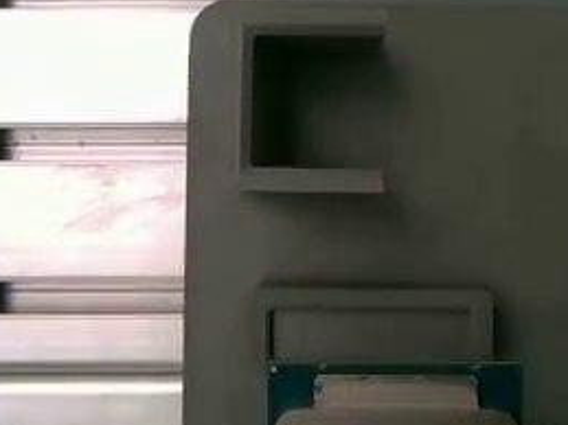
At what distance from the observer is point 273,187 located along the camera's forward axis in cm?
18.2

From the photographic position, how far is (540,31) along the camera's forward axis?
0.215m

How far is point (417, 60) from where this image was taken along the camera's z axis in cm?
21.7

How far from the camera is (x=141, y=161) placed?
0.753 ft

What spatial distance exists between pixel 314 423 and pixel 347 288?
6.8 cm

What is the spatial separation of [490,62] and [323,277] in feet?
0.226

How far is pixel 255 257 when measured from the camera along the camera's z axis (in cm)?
22.2

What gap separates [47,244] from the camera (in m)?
0.232

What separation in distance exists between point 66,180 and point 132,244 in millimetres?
24

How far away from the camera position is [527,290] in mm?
219

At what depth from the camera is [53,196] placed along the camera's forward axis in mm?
231

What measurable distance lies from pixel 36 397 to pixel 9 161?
0.203ft

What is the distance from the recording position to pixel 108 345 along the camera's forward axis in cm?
23.2

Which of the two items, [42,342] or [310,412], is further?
[42,342]

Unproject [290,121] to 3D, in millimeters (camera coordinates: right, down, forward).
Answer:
(2, -23, 220)

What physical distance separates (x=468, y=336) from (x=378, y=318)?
0.071ft

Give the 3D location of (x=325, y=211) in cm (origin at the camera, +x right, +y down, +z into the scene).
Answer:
(1.1, -0.1, 22.1)

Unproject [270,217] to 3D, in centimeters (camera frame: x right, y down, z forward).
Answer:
(-0.3, 0.1, 22.2)

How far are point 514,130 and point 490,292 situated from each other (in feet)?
0.137

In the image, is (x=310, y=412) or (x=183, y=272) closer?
(x=310, y=412)
